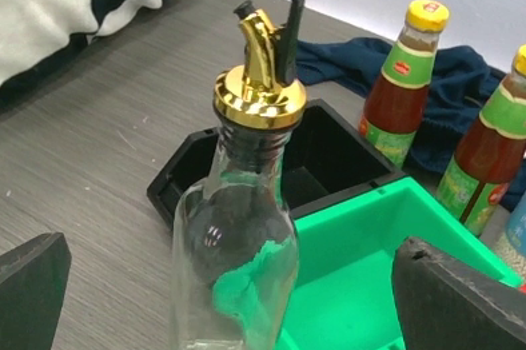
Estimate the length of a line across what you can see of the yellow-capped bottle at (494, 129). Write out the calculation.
True size ≈ 4.3 cm
Opposite edges: (477, 119), (525, 148)
Apparent size = √((525 − 477)² + (148 − 119)²) = 56 px
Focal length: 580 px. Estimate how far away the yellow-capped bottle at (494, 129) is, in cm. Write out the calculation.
Depth = focal length × true size ÷ apparent size = 580 × 4.3 ÷ 56 = 44.5 cm
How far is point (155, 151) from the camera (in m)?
0.584
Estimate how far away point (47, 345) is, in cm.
13.8
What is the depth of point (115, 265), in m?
0.474
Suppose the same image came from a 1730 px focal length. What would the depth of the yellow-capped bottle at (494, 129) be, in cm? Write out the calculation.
Depth = focal length × true size ÷ apparent size = 1730 × 4.3 ÷ 56 = 132.8 cm
